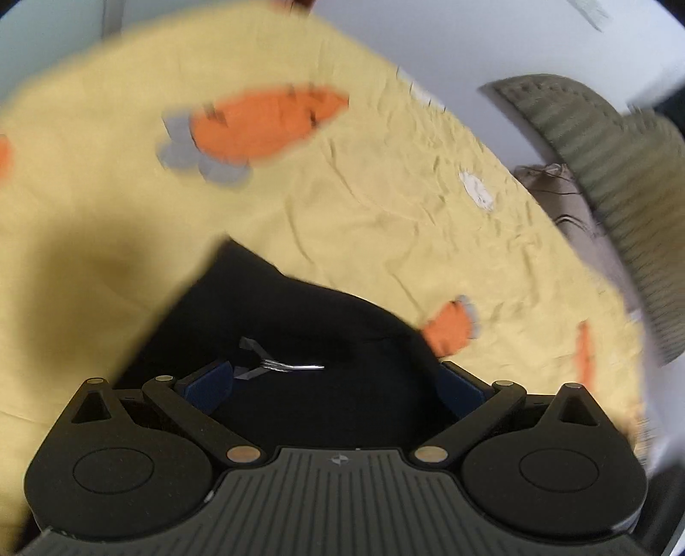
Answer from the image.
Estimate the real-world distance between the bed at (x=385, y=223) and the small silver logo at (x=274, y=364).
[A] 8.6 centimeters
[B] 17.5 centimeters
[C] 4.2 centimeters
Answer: B
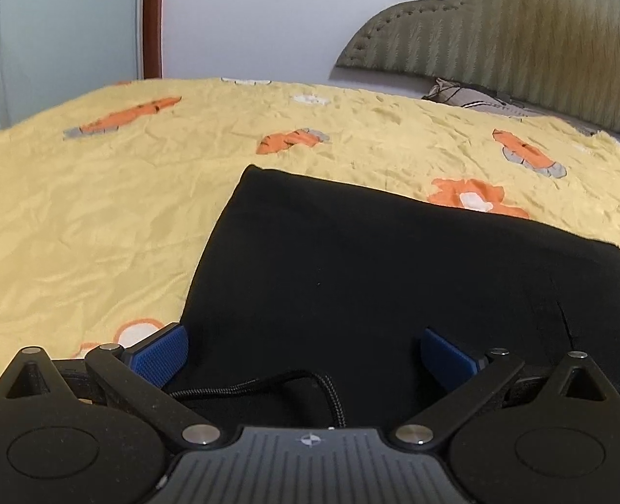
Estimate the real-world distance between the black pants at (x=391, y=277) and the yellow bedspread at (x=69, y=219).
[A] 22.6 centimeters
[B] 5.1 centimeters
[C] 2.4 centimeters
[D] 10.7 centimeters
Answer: A
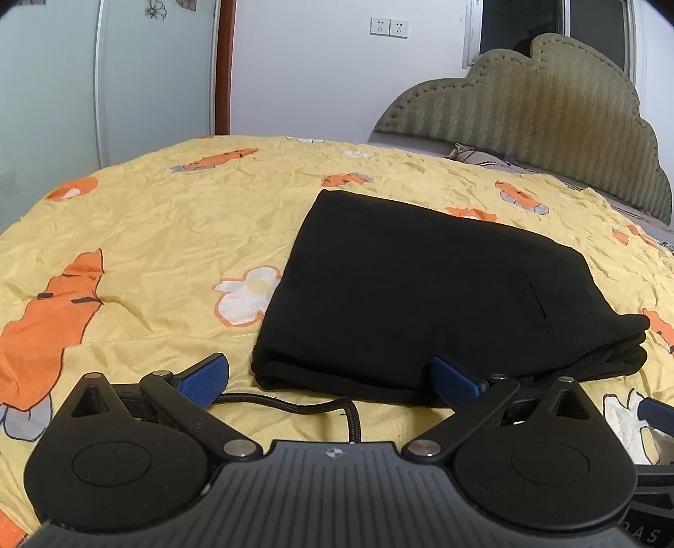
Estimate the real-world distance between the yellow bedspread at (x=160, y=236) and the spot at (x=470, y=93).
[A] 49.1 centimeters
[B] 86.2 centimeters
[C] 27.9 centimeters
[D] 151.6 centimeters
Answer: D
